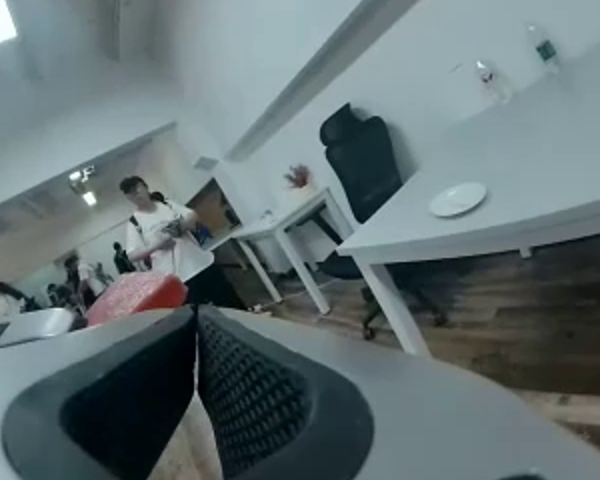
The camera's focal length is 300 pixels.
Prompt: Determine whether the plate @ x=459, y=201 or the point at x=221, y=171 is closer to the camera.
Response: The plate @ x=459, y=201.

Prompt: Which is closest to the camera between the point at x=413, y=105 and the point at x=265, y=73?
Response: The point at x=413, y=105.

Prompt: What is the depth value of the point at x=147, y=13?
Response: 2.09 meters.

Prompt: Which is further off, the point at x=37, y=101 or the point at x=59, y=247?
Response: The point at x=59, y=247.

Prompt: Please determine how far apart the point at x=147, y=13 and the plate @ x=459, y=201 are.
Response: 3.04 meters.

Prompt: If I'm looking through this camera, how far away is the point at x=59, y=107?
Response: 2.14 meters.

